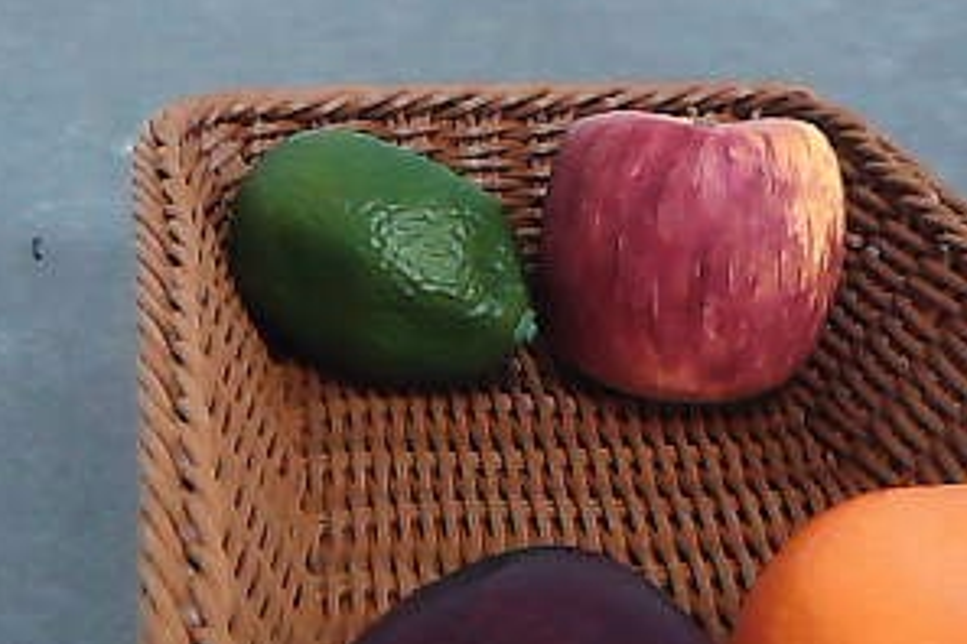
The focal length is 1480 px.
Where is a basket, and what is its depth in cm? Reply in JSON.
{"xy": [301, 496], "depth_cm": 33.6}
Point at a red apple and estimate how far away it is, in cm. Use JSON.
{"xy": [691, 235], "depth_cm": 33.3}
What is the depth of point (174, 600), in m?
0.23
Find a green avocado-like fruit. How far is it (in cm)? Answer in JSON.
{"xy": [376, 258], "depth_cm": 34.9}
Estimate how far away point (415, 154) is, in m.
0.38
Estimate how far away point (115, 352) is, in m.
0.41
